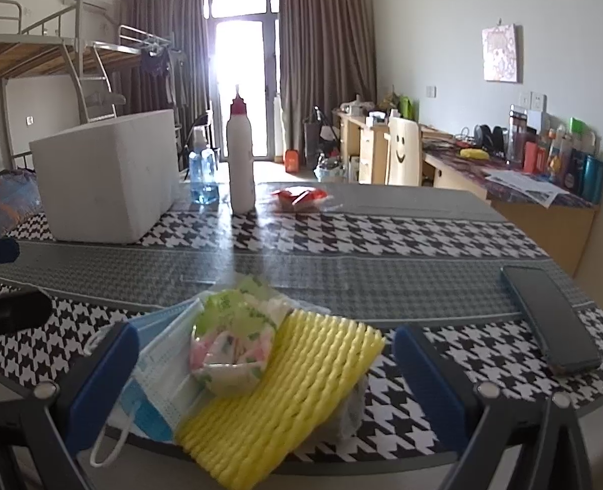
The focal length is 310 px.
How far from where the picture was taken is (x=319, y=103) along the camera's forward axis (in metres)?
3.540

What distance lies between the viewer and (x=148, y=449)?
0.445 ft

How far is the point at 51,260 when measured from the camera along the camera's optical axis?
31.2cm

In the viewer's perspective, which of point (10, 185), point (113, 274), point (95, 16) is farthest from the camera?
point (95, 16)

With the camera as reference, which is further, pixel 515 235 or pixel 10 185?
pixel 10 185

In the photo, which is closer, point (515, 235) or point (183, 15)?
point (515, 235)

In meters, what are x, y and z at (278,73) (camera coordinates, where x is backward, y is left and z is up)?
(-3.413, 0.246, 2.157)

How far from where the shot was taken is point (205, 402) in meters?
0.141

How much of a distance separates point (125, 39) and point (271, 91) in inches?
80.07

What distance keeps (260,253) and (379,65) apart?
12.160ft

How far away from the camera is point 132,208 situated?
1.155 ft

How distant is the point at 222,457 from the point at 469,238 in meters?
0.421

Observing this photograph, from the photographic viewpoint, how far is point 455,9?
1.333 meters

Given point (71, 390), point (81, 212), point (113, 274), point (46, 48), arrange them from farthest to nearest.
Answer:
point (46, 48) > point (81, 212) > point (113, 274) > point (71, 390)

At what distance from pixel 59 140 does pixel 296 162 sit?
3285 millimetres

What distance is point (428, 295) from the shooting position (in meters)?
0.286

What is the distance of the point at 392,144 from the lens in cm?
130.4

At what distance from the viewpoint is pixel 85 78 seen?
141.7 cm

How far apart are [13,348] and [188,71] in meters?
3.979

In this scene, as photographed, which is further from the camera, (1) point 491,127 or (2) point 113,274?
(1) point 491,127

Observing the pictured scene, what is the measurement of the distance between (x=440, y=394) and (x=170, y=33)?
4329mm

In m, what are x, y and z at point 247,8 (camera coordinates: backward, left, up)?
(-3.066, 0.609, 3.084)

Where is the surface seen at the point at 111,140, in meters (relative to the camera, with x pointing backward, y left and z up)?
(-0.295, 0.221, 0.123)
